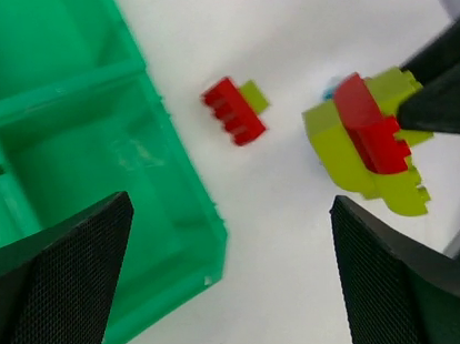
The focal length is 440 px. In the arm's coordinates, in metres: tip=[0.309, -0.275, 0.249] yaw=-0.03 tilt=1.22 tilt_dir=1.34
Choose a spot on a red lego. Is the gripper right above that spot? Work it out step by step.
Red lego: pixel (372, 130)
Going straight down, the gripper lands at: (99, 243)
Offset right in the picture ~ 0.079 m
Offset up in the picture ~ 0.042 m
Picture right, in the arm's axes = (cos(yaw), sin(yaw)) = (cos(-0.03), sin(-0.03)) = (1.000, -0.030)
Picture up, in the arm's axes = (-sin(yaw), cos(yaw)) = (0.030, 1.000)
Move = offset right * picture right + offset up * picture up = 0.079 * (1.000, -0.030) + 0.042 * (0.030, 1.000) = (0.080, 0.040) m
New position = tip + move = (0.309, -0.275) + (0.080, 0.040) = (0.389, -0.235) m
Distance to move = sqrt(0.080**2 + 0.040**2) = 0.089 m
Lined up (within 0.02 m)? 0.089 >= 0.02, so no
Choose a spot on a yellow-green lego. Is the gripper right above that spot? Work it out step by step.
Yellow-green lego: pixel (251, 92)
Going straight down, the gripper lands at: (99, 243)
Offset right in the picture ~ 0.119 m
Offset up in the picture ~ 0.144 m
Picture right, in the arm's axes = (cos(yaw), sin(yaw)) = (cos(-0.03), sin(-0.03)) = (1.000, -0.030)
Picture up, in the arm's axes = (-sin(yaw), cos(yaw)) = (0.030, 1.000)
Move = offset right * picture right + offset up * picture up = 0.119 * (1.000, -0.030) + 0.144 * (0.030, 1.000) = (0.123, 0.140) m
New position = tip + move = (0.309, -0.275) + (0.123, 0.140) = (0.432, -0.135) m
Distance to move = sqrt(0.123**2 + 0.140**2) = 0.186 m
Lined up (within 0.02 m)? 0.186 >= 0.02, so no
